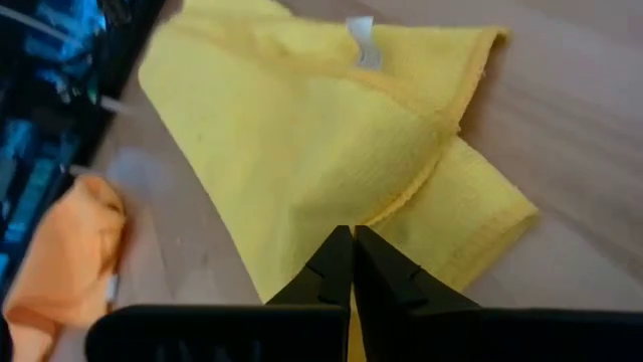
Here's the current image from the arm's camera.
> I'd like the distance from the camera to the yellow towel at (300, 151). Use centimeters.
I'd estimate 13.6 centimeters.
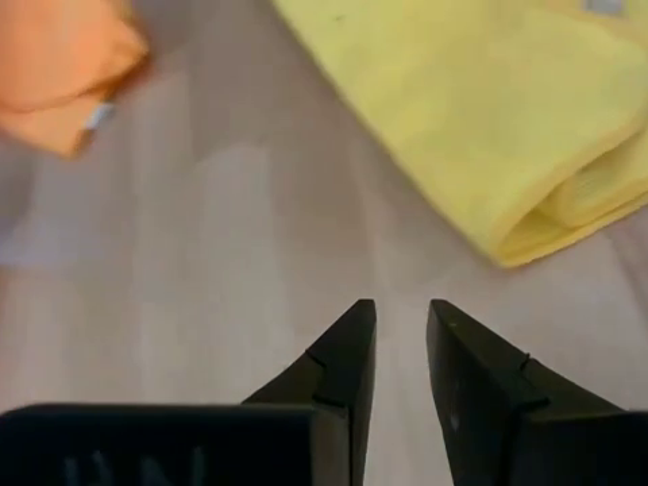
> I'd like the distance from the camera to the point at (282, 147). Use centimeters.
I'd estimate 25.1 centimeters.
